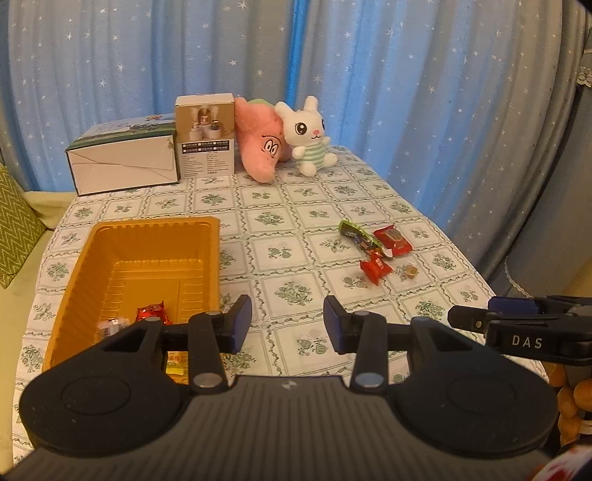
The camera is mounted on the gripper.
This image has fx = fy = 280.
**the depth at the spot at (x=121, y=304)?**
34.4 centimeters

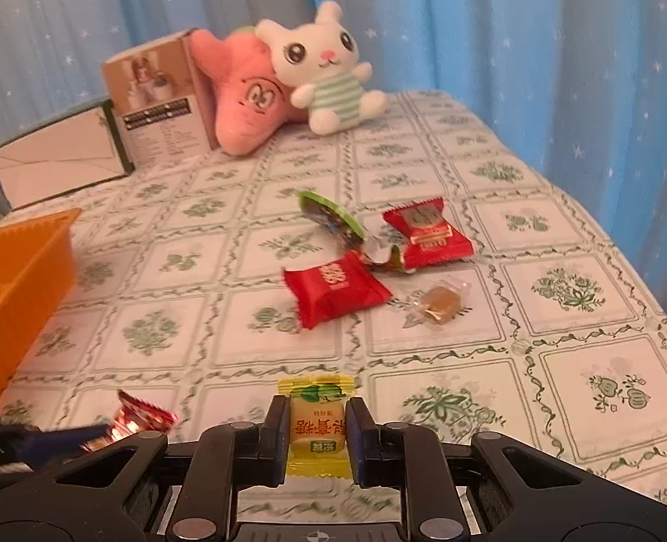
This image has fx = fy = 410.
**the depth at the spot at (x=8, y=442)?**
14.5 centimeters

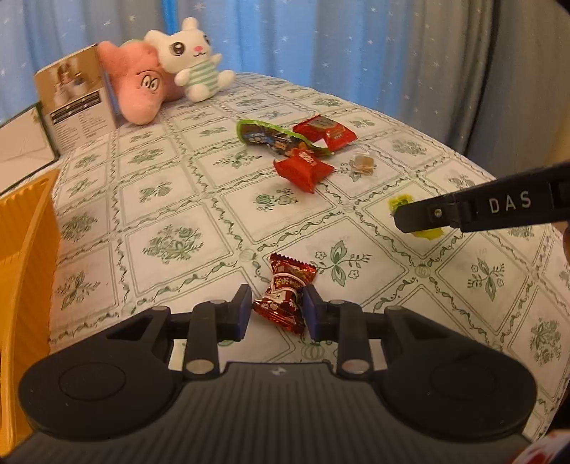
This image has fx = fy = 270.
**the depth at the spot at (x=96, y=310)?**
16.5 centimeters

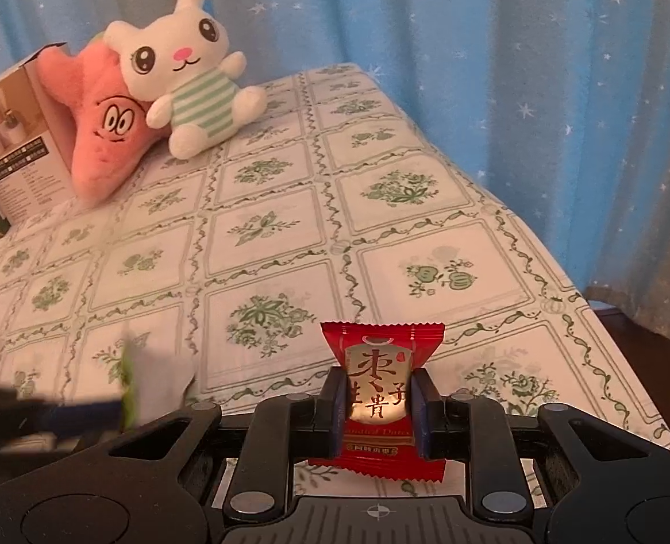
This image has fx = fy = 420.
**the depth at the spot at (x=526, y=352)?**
19.2 centimeters

